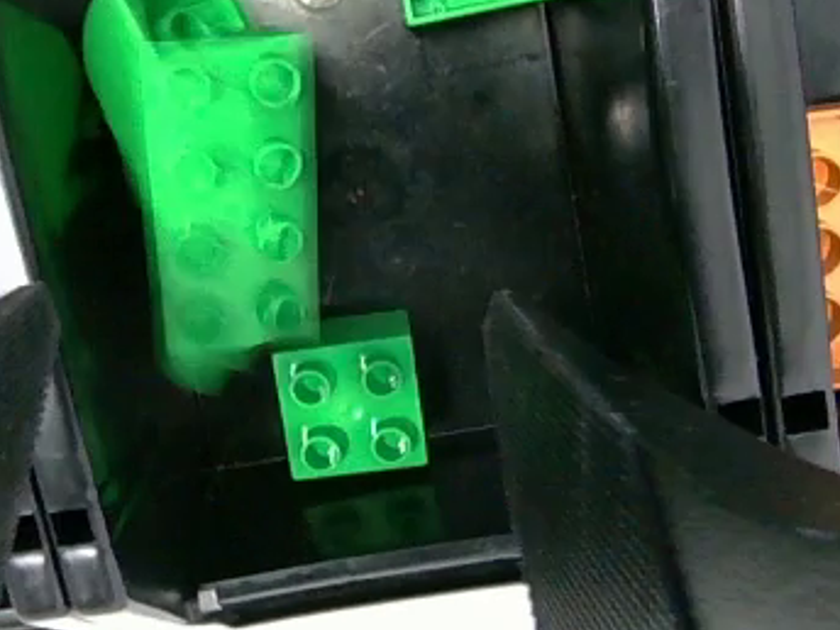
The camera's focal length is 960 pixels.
> If the image were rotated 180 degrees, which side of the long green lego @ [213, 177] would the small green brick @ [350, 411] be on, left or right?
left
> Suppose a hand passes sideways just in front of the lens, blocking the small green brick @ [350, 411] later than the long green lego @ [213, 177]. From which side, left or right, did it enter?
left
> If this photo were rotated 180 degrees, which would then sit nearer the top edge, the long green lego @ [213, 177] or the small green brick @ [350, 411]?
the small green brick
